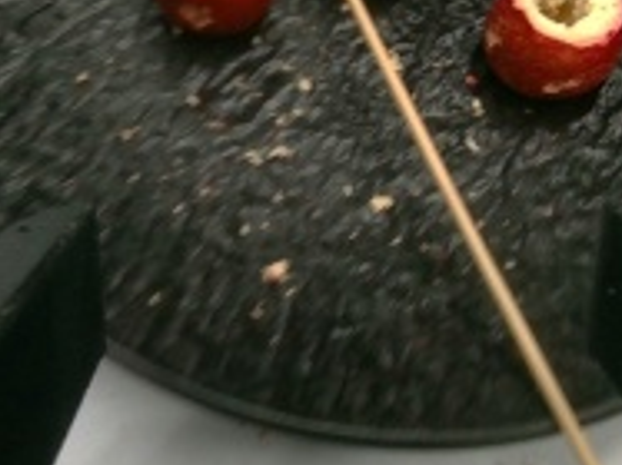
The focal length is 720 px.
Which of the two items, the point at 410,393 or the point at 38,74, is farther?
the point at 38,74

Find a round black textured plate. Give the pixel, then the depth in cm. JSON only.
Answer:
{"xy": [101, 141], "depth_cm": 15.3}

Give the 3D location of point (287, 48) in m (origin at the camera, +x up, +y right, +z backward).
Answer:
(0.045, -0.006, -0.175)

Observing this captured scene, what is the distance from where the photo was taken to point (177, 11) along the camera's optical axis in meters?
0.165

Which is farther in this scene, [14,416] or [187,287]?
[187,287]

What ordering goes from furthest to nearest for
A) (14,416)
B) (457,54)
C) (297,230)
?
(457,54)
(297,230)
(14,416)

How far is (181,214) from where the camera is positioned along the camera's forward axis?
0.149 meters

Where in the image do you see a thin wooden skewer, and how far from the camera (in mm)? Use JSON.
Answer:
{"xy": [447, 181], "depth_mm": 159}

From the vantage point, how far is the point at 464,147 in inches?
6.57

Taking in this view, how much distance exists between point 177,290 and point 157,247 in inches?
0.43

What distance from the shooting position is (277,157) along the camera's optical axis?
16.1cm

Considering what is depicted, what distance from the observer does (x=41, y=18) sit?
0.165 m

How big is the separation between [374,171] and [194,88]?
0.151 ft

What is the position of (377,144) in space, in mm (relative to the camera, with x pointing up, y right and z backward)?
(20, 15, -165)

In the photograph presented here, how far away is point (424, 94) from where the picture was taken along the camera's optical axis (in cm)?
17.3

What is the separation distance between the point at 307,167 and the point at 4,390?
3.91 inches

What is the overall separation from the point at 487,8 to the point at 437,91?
3.1 centimetres

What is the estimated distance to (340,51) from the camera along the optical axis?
0.176m

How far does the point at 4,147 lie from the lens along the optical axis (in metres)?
0.145
